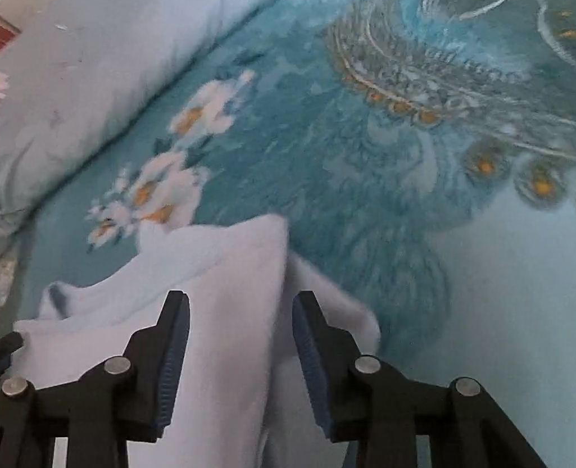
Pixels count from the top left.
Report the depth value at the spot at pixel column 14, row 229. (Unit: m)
0.461

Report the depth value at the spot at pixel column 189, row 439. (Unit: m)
0.135

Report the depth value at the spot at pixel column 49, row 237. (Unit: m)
0.377

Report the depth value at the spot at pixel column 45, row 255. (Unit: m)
0.363

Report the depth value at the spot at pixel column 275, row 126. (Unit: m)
0.202

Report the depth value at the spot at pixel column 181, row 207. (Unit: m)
0.226

